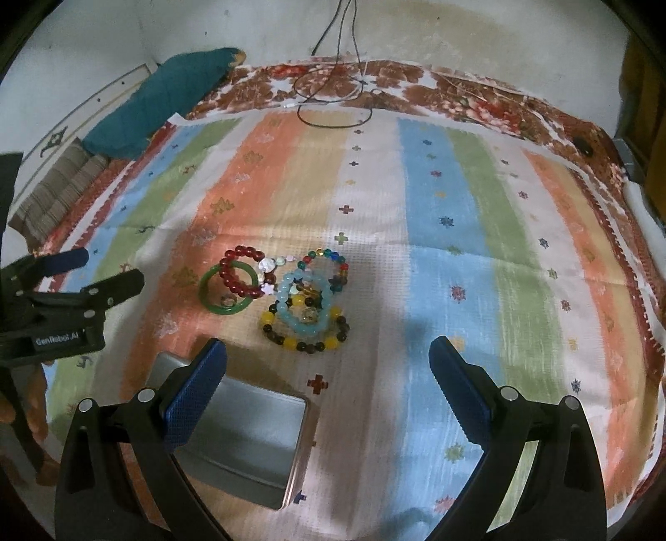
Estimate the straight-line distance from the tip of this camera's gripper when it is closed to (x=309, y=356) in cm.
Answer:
12.2

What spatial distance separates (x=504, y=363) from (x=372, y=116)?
1.799 feet

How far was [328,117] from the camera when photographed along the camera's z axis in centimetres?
50.4

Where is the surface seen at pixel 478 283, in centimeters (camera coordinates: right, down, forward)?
(17.6, 1.3, 27.2)

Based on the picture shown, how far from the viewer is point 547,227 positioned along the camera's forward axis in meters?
0.324

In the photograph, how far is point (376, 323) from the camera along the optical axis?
10.02 inches

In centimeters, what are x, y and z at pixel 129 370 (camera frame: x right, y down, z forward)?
(-24.1, 11.6, 21.6)

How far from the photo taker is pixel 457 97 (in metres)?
0.563

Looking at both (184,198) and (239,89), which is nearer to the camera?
(184,198)

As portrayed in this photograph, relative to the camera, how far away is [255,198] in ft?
1.192

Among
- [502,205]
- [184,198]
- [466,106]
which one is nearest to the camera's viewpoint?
[502,205]

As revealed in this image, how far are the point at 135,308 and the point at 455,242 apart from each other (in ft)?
1.416

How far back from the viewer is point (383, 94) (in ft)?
1.889

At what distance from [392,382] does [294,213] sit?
0.245m

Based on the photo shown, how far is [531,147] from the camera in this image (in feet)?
1.559

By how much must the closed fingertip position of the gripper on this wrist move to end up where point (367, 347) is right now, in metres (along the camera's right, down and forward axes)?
(0.034, 0.036, 0.113)

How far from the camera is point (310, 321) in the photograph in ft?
0.851

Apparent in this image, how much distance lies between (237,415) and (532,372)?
31.6 cm

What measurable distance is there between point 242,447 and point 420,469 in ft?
0.540

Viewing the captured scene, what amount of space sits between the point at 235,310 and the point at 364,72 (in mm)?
797

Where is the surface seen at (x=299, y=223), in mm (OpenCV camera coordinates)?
(-43, -65, 332)

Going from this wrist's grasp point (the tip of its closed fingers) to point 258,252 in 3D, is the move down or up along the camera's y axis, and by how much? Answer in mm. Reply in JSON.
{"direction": "up", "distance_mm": 62}

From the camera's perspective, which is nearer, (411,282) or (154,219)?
(411,282)

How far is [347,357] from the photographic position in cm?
23.8

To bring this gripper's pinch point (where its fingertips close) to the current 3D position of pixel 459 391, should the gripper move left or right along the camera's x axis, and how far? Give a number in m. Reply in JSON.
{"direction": "right", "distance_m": 0.047}

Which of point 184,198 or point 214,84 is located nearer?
point 184,198

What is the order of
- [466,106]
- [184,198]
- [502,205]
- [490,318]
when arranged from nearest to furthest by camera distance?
[490,318] → [502,205] → [184,198] → [466,106]
